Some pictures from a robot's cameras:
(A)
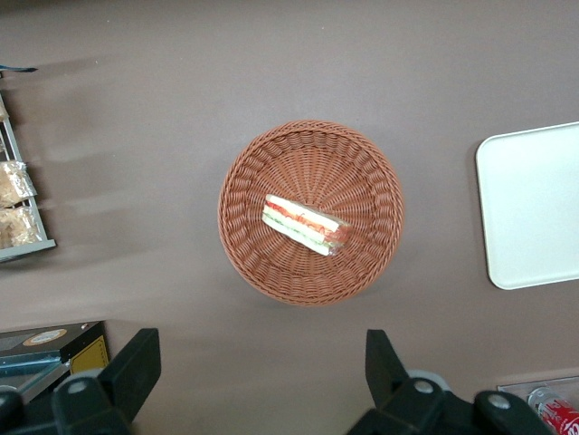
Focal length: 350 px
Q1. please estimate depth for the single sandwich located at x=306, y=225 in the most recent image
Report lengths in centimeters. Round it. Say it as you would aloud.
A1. fifty-one centimetres

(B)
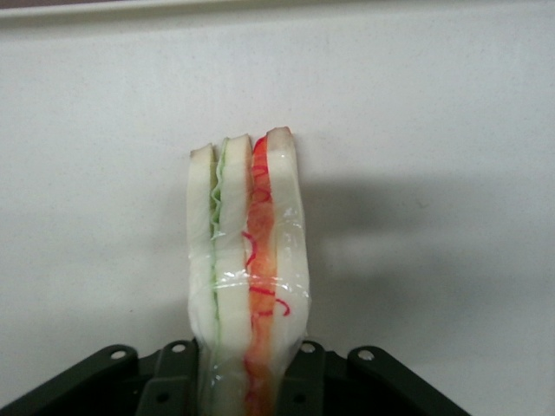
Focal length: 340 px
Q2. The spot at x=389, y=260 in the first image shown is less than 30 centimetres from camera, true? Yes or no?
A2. no

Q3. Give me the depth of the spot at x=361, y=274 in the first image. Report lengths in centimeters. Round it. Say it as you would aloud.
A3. fifty-seven centimetres

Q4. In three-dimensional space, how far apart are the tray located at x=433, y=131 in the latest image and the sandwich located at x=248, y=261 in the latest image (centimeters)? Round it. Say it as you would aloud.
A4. twelve centimetres

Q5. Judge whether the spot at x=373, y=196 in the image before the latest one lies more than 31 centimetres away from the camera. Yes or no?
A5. yes

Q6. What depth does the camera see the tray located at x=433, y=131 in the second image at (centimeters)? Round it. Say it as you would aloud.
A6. eighteen centimetres

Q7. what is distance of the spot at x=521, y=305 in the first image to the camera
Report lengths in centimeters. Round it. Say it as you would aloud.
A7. sixty-two centimetres

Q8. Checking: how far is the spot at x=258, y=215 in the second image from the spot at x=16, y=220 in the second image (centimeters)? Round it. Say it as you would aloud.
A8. fourteen centimetres

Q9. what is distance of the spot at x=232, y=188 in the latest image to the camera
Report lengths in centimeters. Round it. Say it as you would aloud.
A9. fourteen centimetres

